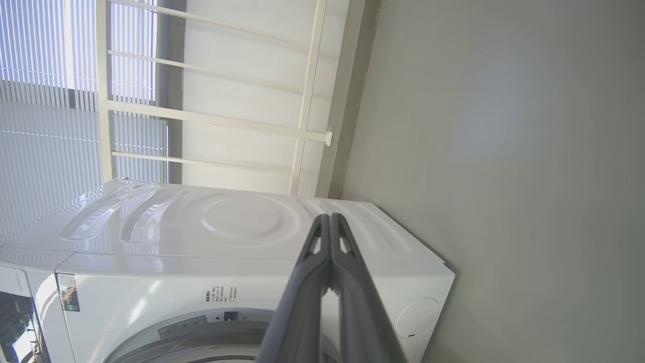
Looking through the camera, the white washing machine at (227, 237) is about 0.460 m away.
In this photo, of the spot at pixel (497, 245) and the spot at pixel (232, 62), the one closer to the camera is the spot at pixel (497, 245).
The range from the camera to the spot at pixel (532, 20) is 0.393 m.
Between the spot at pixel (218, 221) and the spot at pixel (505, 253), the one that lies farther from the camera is the spot at pixel (218, 221).
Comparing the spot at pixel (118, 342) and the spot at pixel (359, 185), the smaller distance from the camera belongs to the spot at pixel (118, 342).
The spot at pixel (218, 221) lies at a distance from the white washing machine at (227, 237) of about 0.060 m.
